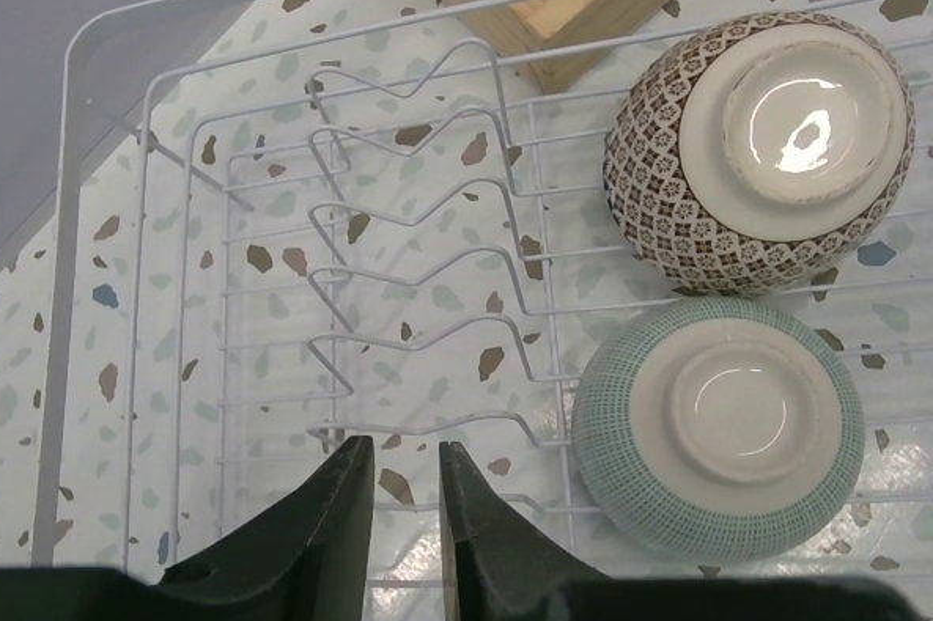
If this photo were placed immediately to the right of another photo, would the bowl seen at (760, 150) be closer to the join than to this photo's outer edge?
no

Is it true that the bowl seen at (760, 150) is anywhere but the left half of the image?
yes

